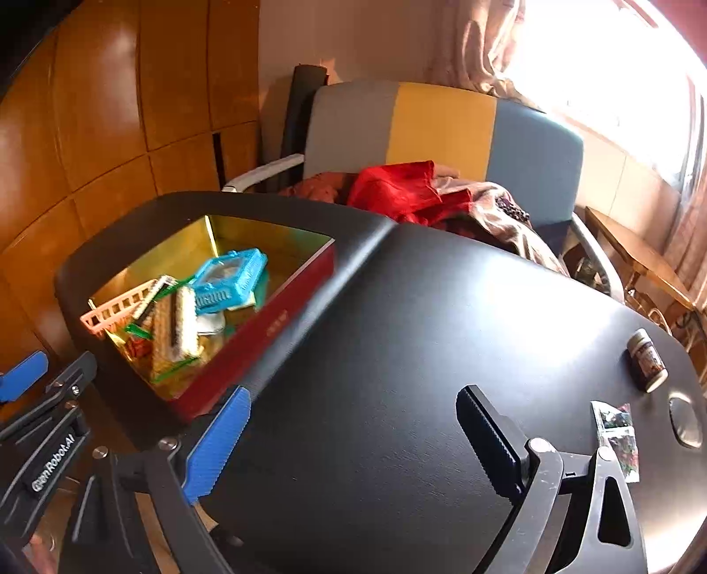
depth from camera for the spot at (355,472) 19.7 cm
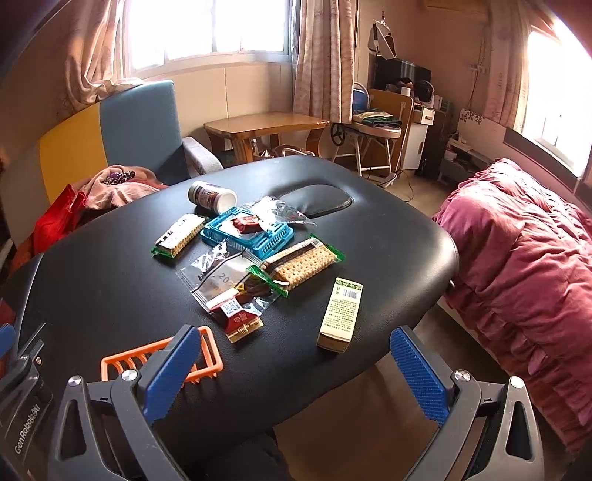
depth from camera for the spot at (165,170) 88.0 cm
